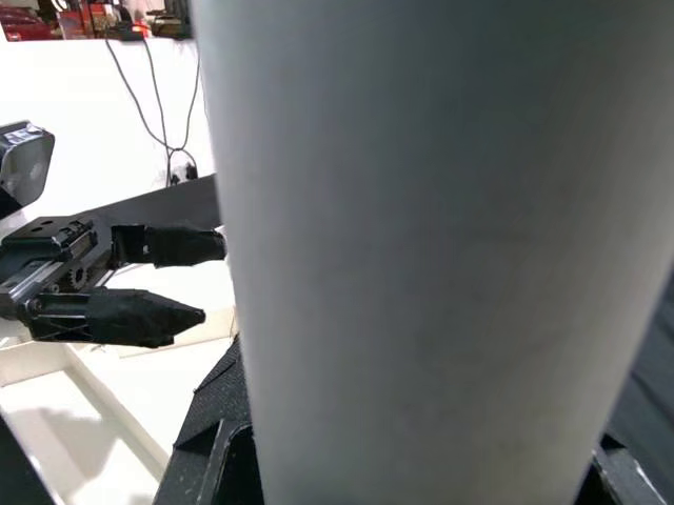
Camera-to-surface at x=42, y=291 range in centimetres?
Close to 19.3 cm.
Next, the distance between the surface at x=42, y=291 and the surface at x=123, y=421. Answer in centimetres.
They're about 15.0 cm apart.
What's the as-the-crow-flies distance from the surface at x=104, y=440 to the surface at x=138, y=461 in centimetres?
My estimate is 3.3 cm.
How far is the surface at x=101, y=230 to the surface at x=3, y=271 in centimetres?
My estimate is 6.2 cm.
How far off is the surface at x=101, y=230 from whoever took this picture in centimetres?
I'd say 24.6 cm.
From the camera, how far is the surface at x=3, y=271 in centimetres?
That's 18.9 cm.
